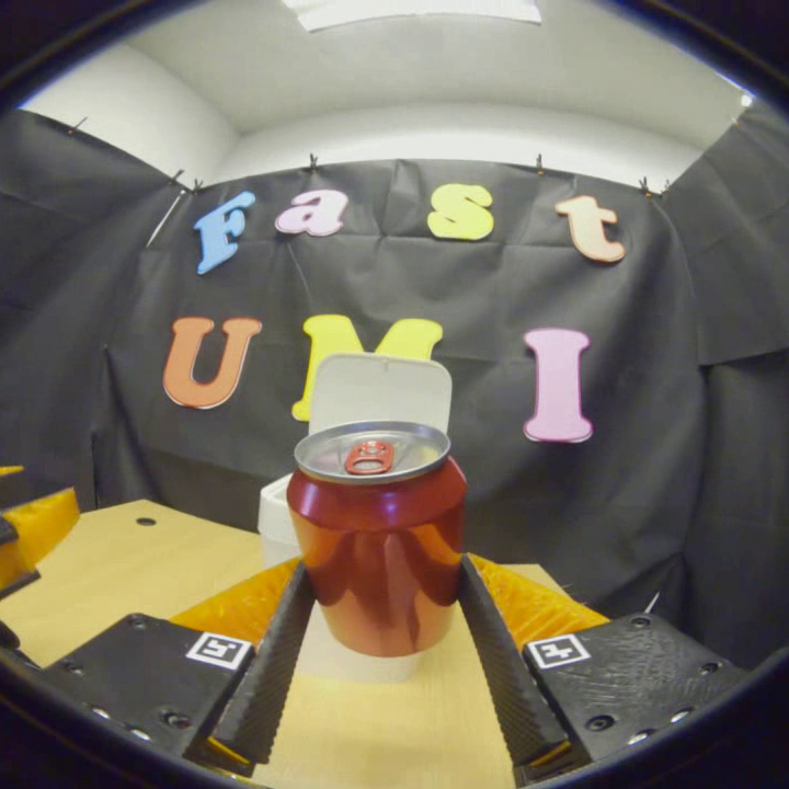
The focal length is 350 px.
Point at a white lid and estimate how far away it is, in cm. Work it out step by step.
Location: (372, 387)
Edge pixels: (312, 392), (450, 392)
Size in pixels = 450 − 312 = 138 px
True size ≈ 19.3 cm
Depth = focal length × true size / size in pixels = 350 × 19.3 / 138 = 48.9 cm
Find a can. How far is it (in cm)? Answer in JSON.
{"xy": [376, 489], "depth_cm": 9.6}
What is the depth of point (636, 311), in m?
0.71
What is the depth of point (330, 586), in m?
0.11
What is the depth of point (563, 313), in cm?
76.4
